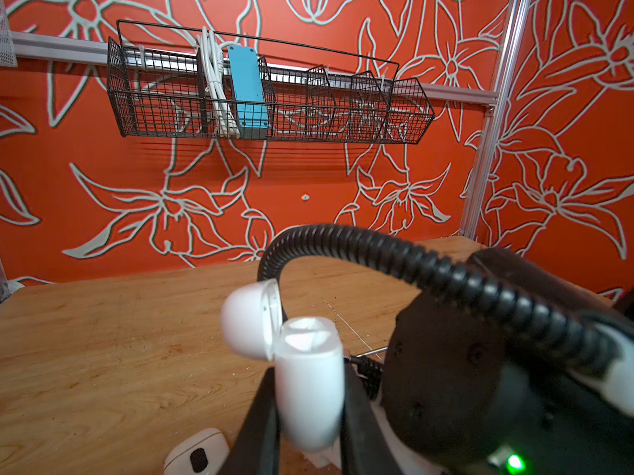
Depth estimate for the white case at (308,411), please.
71 millimetres.
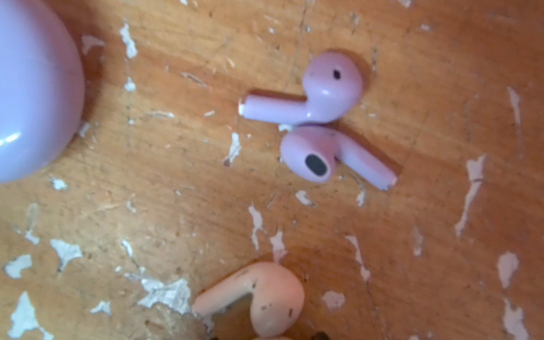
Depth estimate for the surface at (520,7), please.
91 millimetres.
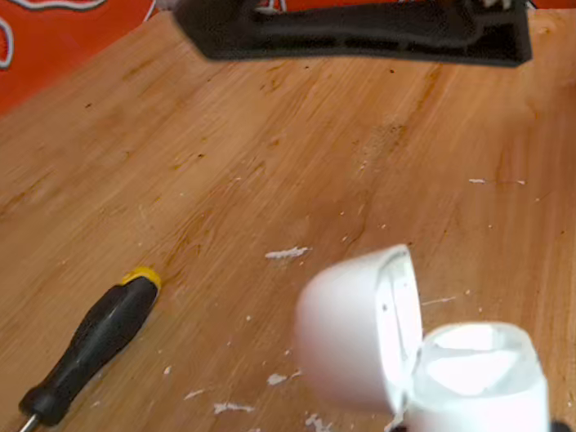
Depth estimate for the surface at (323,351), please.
90 millimetres.
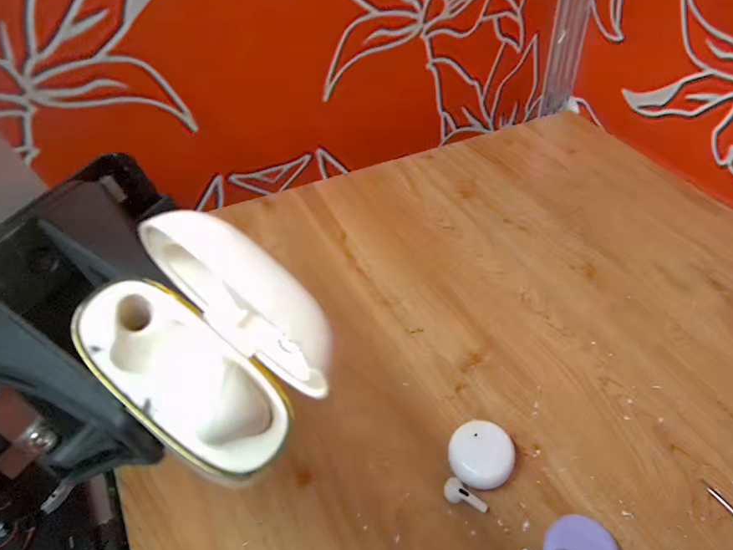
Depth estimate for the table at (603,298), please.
545 millimetres.
